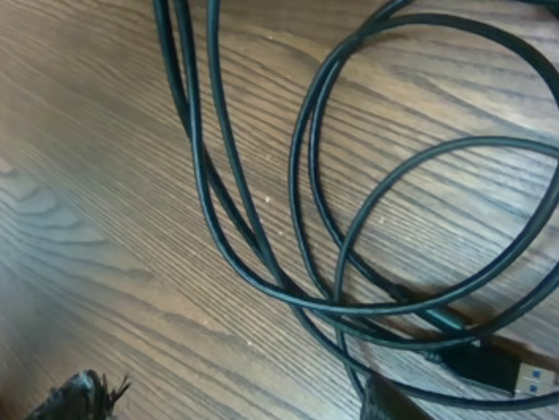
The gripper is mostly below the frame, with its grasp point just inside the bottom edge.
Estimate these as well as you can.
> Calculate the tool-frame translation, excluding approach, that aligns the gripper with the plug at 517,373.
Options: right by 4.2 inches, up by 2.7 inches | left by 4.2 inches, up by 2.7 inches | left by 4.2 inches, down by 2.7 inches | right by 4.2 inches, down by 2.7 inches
right by 4.2 inches, down by 2.7 inches
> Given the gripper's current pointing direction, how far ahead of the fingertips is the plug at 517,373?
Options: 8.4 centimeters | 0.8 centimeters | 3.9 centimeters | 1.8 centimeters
8.4 centimeters
